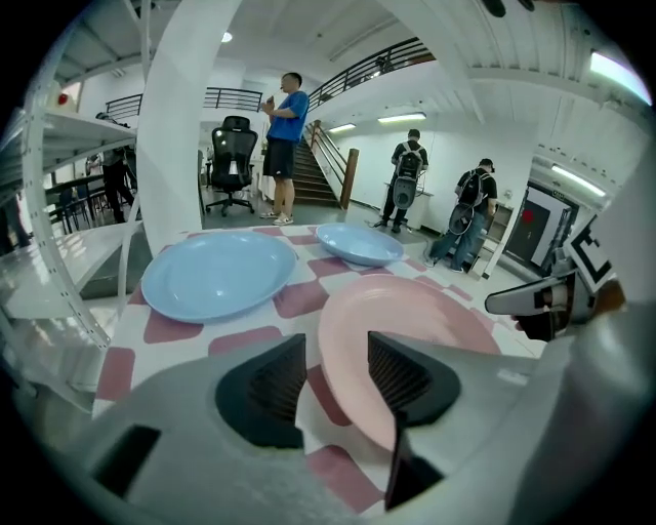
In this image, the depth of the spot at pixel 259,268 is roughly 0.26 m.
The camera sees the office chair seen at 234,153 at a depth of 1.37 m.
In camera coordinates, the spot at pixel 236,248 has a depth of 0.29 m.
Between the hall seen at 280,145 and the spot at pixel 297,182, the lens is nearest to the hall seen at 280,145.
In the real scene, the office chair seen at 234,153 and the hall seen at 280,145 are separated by 0.62 m, point to point.
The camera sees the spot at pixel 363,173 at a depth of 4.12 m.
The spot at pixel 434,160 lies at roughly 2.49 m from the camera.
